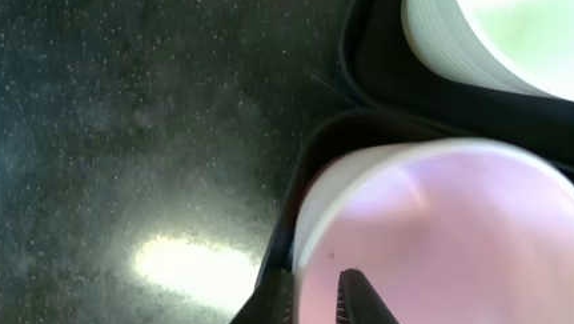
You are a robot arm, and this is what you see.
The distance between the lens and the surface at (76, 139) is 18.2 cm.
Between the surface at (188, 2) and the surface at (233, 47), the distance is 2.6 cm.
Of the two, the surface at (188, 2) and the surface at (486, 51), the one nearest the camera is the surface at (486, 51).
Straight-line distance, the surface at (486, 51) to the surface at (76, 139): 16.0 cm.
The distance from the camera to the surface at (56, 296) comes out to 18.7 cm.
